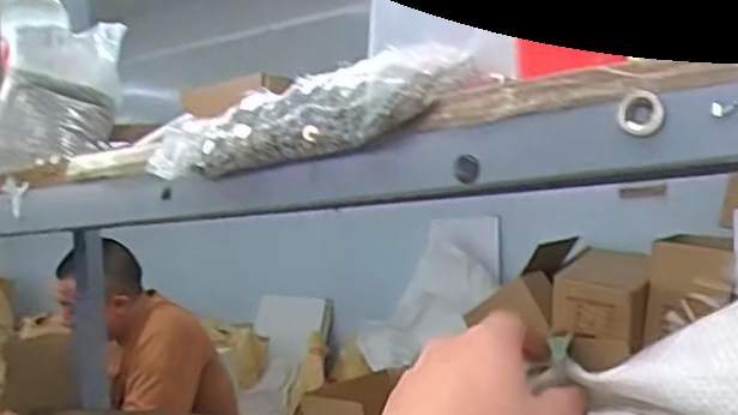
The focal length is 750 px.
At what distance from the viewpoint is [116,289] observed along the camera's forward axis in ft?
5.90

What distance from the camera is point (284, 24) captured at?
5.826 feet

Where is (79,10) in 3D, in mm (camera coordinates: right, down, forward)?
(-438, -298, 1132)

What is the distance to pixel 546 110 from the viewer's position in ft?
1.11

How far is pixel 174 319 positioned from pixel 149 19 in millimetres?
704

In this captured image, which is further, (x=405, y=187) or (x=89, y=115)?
(x=89, y=115)

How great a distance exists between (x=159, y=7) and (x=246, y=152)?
1.17 m

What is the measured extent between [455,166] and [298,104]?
3.54 inches

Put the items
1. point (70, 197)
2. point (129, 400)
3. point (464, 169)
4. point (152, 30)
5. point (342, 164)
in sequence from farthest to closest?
1. point (129, 400)
2. point (152, 30)
3. point (70, 197)
4. point (342, 164)
5. point (464, 169)

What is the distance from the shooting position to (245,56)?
1.72 m

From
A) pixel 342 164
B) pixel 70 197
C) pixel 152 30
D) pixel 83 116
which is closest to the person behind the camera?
pixel 342 164

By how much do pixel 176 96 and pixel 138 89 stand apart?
16.0cm

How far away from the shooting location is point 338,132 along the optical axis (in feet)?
1.22

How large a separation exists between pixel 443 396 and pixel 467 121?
13.3 cm

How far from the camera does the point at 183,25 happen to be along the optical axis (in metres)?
1.54

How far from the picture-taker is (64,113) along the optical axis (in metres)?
0.64

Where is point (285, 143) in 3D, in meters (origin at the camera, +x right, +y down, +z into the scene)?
(-0.044, -0.034, 0.391)

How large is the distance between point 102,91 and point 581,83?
1.627 ft

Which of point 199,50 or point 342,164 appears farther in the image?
point 199,50

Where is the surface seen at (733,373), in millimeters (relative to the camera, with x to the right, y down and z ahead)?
(138, 63, 283)

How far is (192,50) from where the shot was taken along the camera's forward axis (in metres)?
1.58

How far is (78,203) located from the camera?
52.1cm
